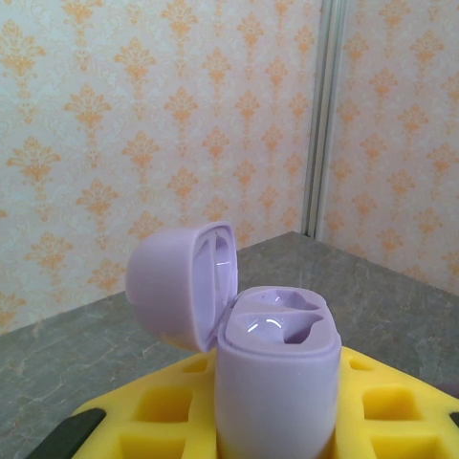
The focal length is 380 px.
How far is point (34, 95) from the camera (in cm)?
44.2
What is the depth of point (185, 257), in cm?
6.3
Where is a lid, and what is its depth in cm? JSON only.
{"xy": [181, 281], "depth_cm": 6.2}
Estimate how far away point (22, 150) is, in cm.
45.0
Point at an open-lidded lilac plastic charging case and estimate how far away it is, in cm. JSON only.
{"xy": [273, 335], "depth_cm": 6.7}
